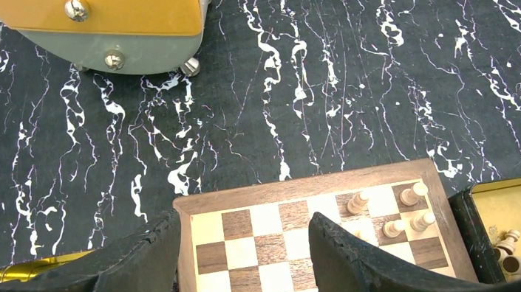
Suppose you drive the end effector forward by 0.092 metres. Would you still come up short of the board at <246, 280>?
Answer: no
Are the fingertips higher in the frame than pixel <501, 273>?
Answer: yes
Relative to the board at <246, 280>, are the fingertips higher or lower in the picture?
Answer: higher
